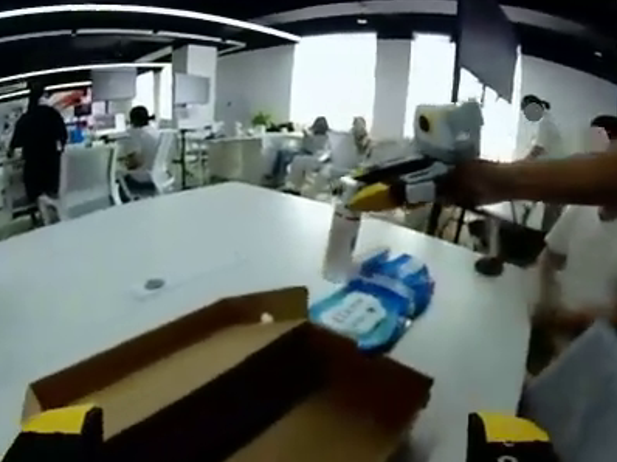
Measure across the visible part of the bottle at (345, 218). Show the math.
Real size ~ 12.1 cm
Edges: (336, 280), (351, 179)
Size in pixels = sqrt((351 - 336)**2 + (280 - 179)**2) = 102 px
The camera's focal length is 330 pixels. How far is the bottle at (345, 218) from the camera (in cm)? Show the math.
Depth = focal length * real size / size in pixels = 330 * 12.1 / 102 = 39.1 cm
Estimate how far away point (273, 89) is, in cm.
506.1
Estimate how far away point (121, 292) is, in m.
0.545
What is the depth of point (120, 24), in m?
3.431
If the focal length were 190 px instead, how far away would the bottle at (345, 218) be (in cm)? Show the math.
Depth = focal length * real size / size in pixels = 190 * 12.1 / 102 = 22.5 cm
